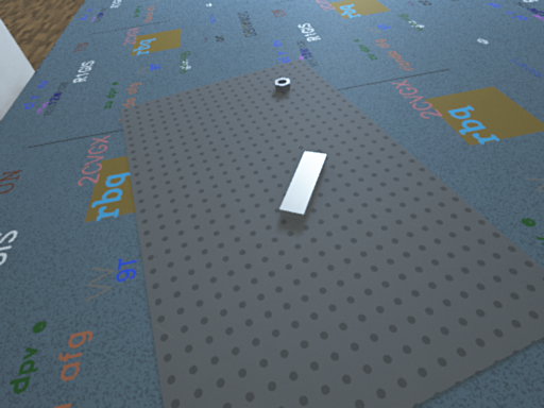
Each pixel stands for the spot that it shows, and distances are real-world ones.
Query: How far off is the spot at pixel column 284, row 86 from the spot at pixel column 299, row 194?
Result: 16.5 centimeters
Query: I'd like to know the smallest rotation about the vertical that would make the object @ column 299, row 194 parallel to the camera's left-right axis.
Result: 70°
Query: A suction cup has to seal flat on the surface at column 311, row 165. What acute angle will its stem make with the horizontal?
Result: 90°
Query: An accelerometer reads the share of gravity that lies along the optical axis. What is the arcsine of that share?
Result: 47°
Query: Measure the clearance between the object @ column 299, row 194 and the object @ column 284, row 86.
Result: 11.4 centimeters
